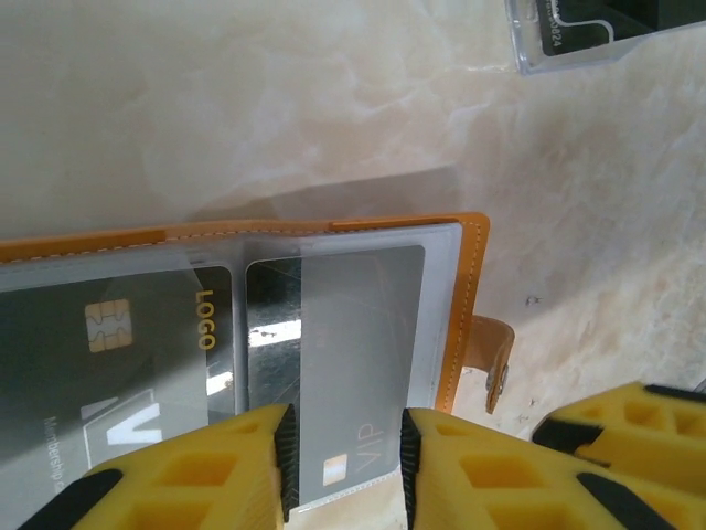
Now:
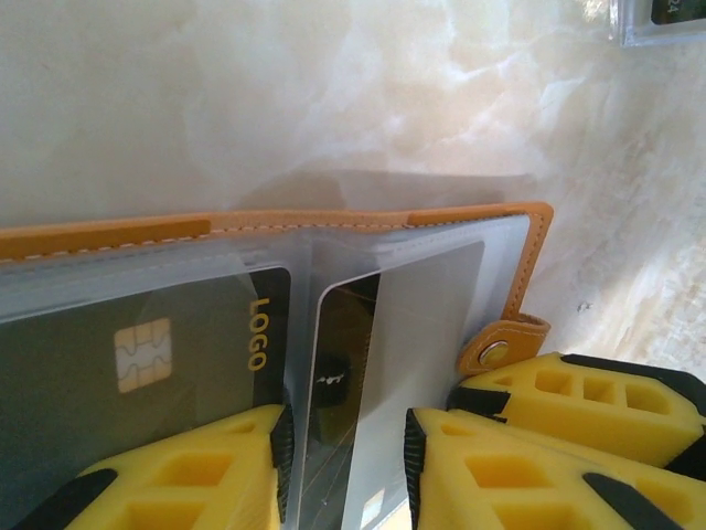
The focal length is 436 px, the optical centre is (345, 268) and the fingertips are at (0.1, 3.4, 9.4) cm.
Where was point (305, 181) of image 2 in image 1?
[241, 199]
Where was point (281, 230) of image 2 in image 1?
[222, 236]
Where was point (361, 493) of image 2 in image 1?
[318, 450]
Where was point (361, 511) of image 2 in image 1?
[321, 468]
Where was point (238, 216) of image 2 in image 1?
[187, 227]
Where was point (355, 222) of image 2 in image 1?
[282, 228]
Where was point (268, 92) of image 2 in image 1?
[205, 136]
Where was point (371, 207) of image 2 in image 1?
[300, 216]
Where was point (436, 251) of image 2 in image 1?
[367, 250]
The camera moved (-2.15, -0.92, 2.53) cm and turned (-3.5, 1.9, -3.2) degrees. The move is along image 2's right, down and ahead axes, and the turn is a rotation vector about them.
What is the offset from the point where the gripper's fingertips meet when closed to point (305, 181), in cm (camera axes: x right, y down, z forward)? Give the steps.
Same point in image 1: (241, 199)
Lens distortion: small
With the camera's turn undone = (241, 199) rotated by (3.5, -1.9, 3.2) degrees = (229, 164)
Disparity in x = 229 - 305 = -76 px
Pixels from centre = 229 - 345 = -116 px
Depth = (focal length * move right - pixels from centre * move ahead) / disparity = (436 * (-2.15) - (-116) * 2.53) / (-76) = (-937.4 - (-293.48)) / (-76) = -643.92 / (-76) = 8.5 cm
Right of the camera = (x - centre x) * depth / focal length = (305 - 345) * 8.5 / 436 = -0.8 cm
Down from the camera = (y - centre y) * depth / focal length = (181 - 268) * 8.5 / 436 = -1.7 cm
Offset = (right, down, depth) - fingertips = (-0.8, -1.7, 8.5) - (0.1, 3.4, 9.4) = (-0.9, -5.1, -0.9) cm
If I closed now, would that point be between the fingertips? no
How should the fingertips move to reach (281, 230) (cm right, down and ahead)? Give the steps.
Same point in image 1: (222, 236)
Lens distortion: small
With the camera's turn undone = (222, 236) rotated by (3.5, -1.9, 3.2) degrees = (208, 201)
Disparity in x = 208 - 281 = -73 px
Pixels from centre = 208 - 345 = -137 px
Depth = (focal length * move right - pixels from centre * move ahead) / disparity = (436 * (-2.15) - (-137) * 2.53) / (-73) = (-937.4 - (-346.61)) / (-73) = -590.79 / (-73) = 8.1 cm
Right of the camera = (x - centre x) * depth / focal length = (281 - 345) * 8.1 / 436 = -1.2 cm
Down from the camera = (y - centre y) * depth / focal length = (230 - 268) * 8.1 / 436 = -0.7 cm
Offset = (right, down, depth) - fingertips = (-1.2, -0.7, 8.1) - (0.1, 3.4, 9.4) = (-1.3, -4.1, -1.3) cm
If I closed now, would that point be between the fingertips? no
